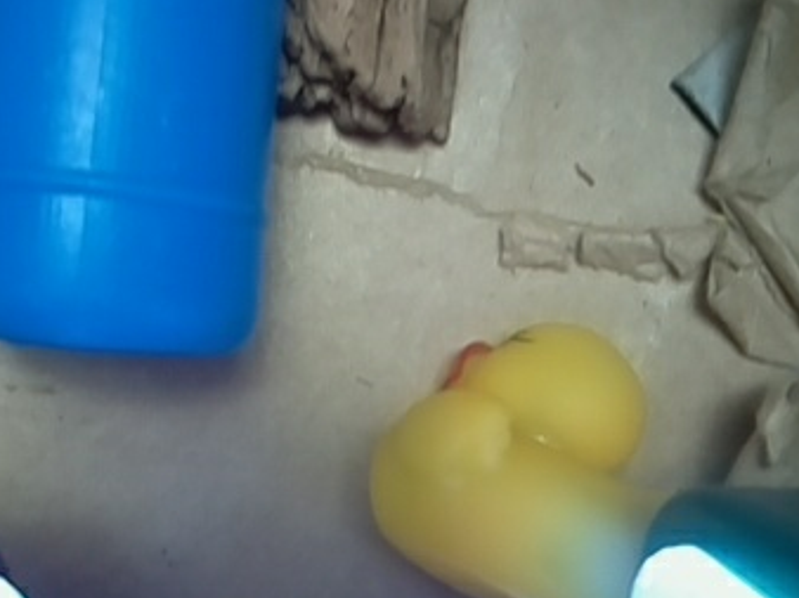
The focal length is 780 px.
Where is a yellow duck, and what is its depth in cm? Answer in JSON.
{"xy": [502, 490], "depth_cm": 7.6}
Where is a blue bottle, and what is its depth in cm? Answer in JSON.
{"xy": [102, 140], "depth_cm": 6.8}
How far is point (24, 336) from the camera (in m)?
0.070
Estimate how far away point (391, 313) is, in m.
0.092
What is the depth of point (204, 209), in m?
0.071
